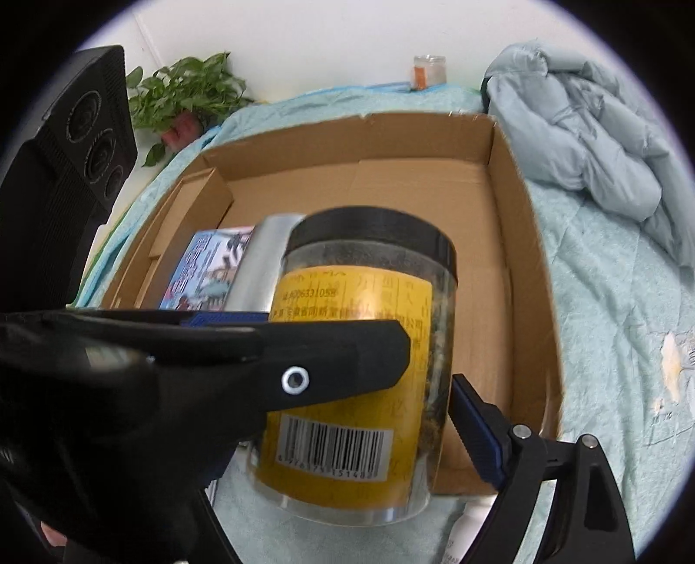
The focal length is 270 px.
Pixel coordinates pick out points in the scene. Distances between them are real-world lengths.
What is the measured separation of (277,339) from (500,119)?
1.186 feet

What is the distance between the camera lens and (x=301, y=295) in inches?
3.46

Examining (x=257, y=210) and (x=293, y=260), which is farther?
(x=257, y=210)

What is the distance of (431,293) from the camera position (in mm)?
89

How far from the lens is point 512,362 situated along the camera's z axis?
17.0 cm

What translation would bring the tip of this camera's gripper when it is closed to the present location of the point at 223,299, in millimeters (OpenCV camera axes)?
(-112, -41, 87)

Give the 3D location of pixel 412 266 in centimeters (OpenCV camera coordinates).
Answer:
(2.2, -1.3, 8.9)

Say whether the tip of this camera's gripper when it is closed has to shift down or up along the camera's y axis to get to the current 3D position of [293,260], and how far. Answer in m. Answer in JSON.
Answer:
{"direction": "up", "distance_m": 0.053}

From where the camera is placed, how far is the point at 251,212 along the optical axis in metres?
0.325

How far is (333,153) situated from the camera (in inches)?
12.13

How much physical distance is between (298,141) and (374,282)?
31.0 cm

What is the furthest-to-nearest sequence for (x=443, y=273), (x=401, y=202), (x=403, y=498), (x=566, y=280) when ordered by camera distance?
(x=401, y=202) > (x=566, y=280) > (x=443, y=273) > (x=403, y=498)

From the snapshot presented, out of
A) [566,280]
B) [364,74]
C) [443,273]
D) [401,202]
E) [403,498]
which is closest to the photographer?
[403,498]

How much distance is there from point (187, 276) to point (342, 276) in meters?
0.234

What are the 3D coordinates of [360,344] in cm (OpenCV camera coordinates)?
(0.3, 1.0, 6.5)

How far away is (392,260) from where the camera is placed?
8.8cm

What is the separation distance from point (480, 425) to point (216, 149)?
1.457ft

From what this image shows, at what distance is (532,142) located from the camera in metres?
0.217

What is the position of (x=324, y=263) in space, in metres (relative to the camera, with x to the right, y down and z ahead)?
(-0.008, -0.014, 0.090)

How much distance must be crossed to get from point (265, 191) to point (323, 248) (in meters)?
0.303

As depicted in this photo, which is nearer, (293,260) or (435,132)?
(293,260)

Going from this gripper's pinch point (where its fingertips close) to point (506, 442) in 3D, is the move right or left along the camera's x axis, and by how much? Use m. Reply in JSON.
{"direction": "right", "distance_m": 0.047}

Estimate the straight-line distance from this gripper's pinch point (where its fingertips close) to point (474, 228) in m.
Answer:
0.186

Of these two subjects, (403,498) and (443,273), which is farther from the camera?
(443,273)

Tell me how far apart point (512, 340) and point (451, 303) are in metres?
0.120

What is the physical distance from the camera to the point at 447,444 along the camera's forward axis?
0.156m

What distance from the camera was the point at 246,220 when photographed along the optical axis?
32.1 centimetres
